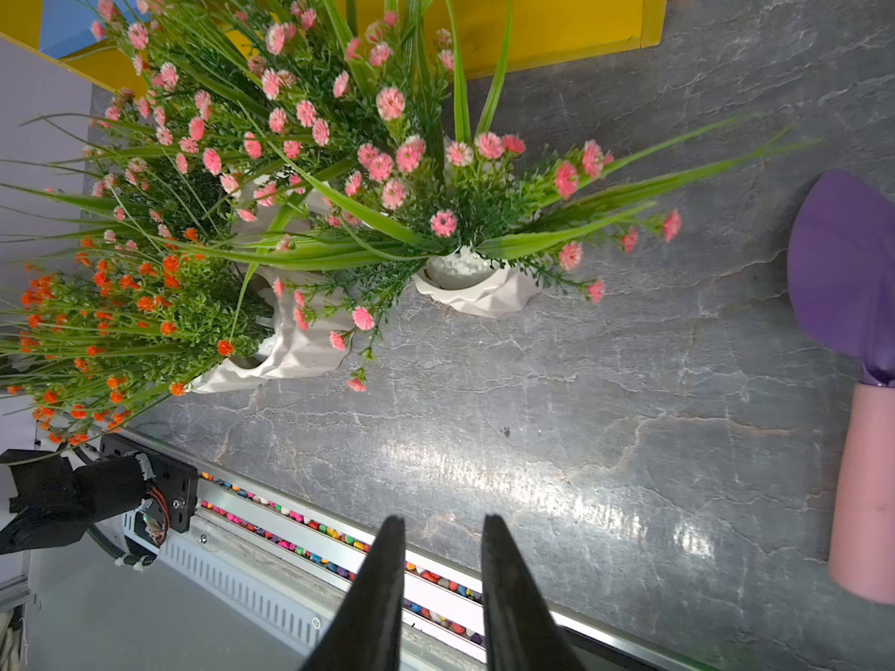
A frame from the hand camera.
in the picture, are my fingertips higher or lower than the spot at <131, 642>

In the picture, the fingertips appear higher than the spot at <131, 642>.

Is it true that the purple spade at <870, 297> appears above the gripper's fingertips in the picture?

Yes.

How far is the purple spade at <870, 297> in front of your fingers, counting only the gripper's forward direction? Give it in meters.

The fingertips would come level with the purple spade at <870, 297> after a forward move of 0.113 meters.

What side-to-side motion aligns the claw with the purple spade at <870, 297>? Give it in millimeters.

Seen from the wrist camera, the purple spade at <870, 297> is offset from the fingertips by 214 millimeters right.

